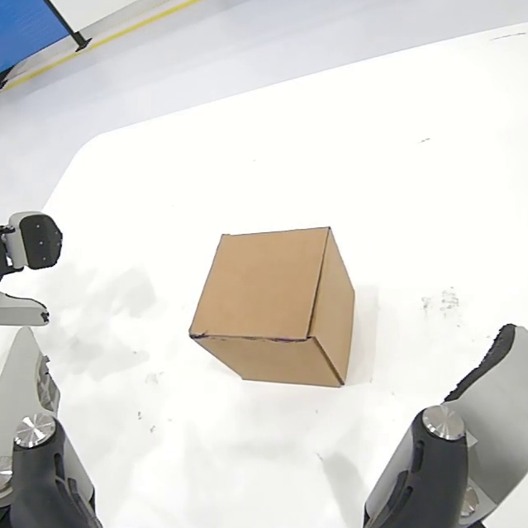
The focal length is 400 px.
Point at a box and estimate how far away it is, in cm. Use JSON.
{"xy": [275, 309], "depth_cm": 23.2}
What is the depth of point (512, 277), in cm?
25.6
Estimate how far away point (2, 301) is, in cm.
30.6
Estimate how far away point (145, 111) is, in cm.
206.7
